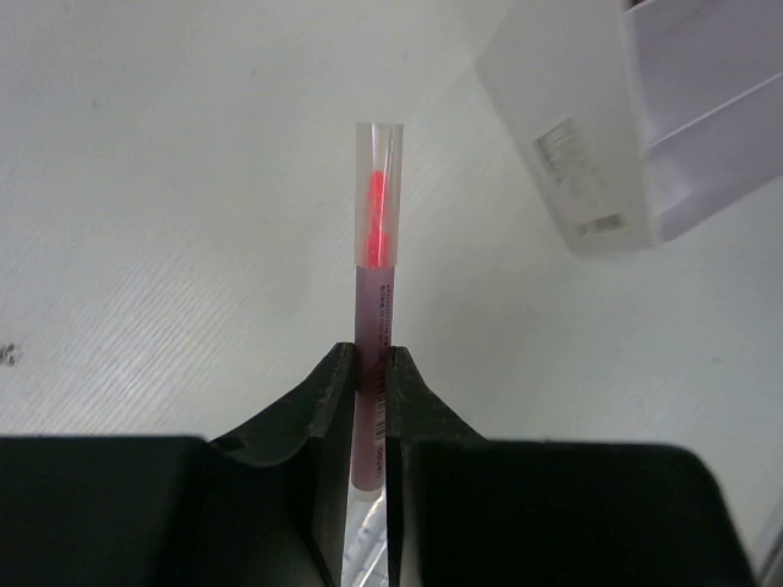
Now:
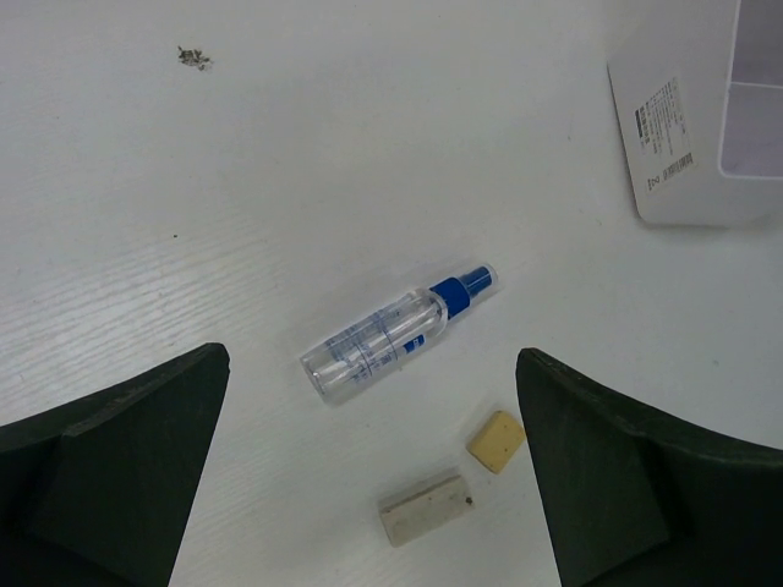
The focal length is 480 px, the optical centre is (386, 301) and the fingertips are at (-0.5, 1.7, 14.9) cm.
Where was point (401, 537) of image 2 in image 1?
out of view
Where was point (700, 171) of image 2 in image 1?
[635, 236]
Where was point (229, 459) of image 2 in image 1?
out of view
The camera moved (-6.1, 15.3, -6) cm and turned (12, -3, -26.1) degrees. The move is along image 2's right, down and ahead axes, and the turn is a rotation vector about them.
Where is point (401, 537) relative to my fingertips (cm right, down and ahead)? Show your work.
Match in image 1: out of view, so can't triangulate
Estimated depth: about 27.3 cm
Right of the camera: about 0.9 cm
Down from the camera: about 13.6 cm
From the fingertips = (right, down, depth) - fingertips = (0.9, 13.6, 27.3) - (-0.5, 1.7, 14.9) = (1.4, 11.9, 12.4) cm
Between the fingers? no
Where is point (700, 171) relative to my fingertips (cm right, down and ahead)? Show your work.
Match in image 1: (635, 236)
Lens distortion: small
Without the rotation = (635, 236) rotated by (-12, 3, 26.1) degrees = (652, 461)
Shift in y = 461 - 171 = 290 px
Pixels from centre = 461 - 301 = 160 px
Depth = (focal length * move down - pixels from centre * move ahead) / shift = (480 * 15.3 - 160 * (-6)) / 290 = (7344 - (-960)) / 290 = 8304 / 290 = 28.6 cm
Right of the camera: about 19.0 cm
Down from the camera: about -7.8 cm
From the fingertips = (right, down, depth) - fingertips = (19.0, -7.8, 28.6) - (-0.5, 1.7, 14.9) = (19.5, -9.5, 13.7) cm
Between the fingers? no
